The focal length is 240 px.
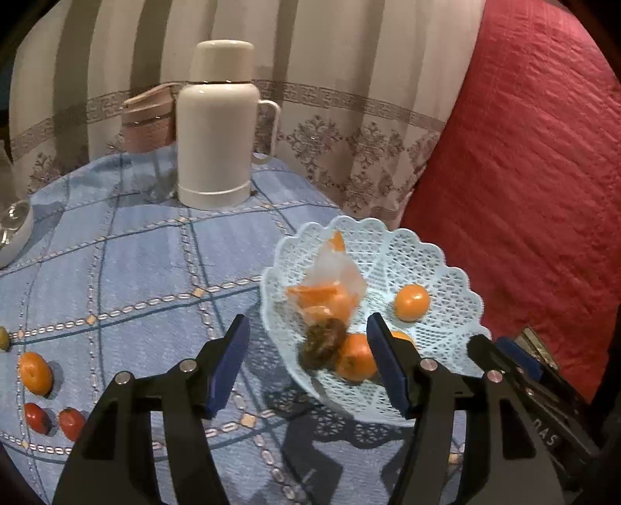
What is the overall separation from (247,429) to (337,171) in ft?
2.370

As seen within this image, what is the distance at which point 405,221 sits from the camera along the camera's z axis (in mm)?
1035

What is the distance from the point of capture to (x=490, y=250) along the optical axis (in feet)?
2.315

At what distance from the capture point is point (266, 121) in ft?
1.727

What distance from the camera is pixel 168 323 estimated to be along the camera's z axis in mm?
184

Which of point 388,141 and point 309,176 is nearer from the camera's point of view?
point 309,176

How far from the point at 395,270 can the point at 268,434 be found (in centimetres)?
21.8

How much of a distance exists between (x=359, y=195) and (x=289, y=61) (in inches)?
18.63

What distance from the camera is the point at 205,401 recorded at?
0.192 feet

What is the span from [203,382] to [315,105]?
0.567 meters

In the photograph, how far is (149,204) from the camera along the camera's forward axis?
0.311m

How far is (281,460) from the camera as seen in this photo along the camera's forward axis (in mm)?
123

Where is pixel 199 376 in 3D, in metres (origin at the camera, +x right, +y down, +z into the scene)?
(-0.037, 0.041, 0.068)

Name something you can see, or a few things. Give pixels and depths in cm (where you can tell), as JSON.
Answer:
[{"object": "orange fruit", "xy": [35, 373]}, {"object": "pink-lidded jar", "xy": [150, 124], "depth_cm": 23.0}, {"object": "dark brown fruit", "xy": [324, 342], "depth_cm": 15.2}, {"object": "red quilt", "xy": [543, 175]}, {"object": "white thermos", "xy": [217, 128], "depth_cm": 26.0}, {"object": "pale blue lattice basket", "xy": [431, 256], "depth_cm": 25.4}]

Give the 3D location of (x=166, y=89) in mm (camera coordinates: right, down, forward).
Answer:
(-188, -223, 218)

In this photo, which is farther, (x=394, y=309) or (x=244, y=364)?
(x=394, y=309)

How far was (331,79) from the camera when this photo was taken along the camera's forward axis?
44.2 centimetres

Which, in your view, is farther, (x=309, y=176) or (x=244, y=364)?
(x=309, y=176)
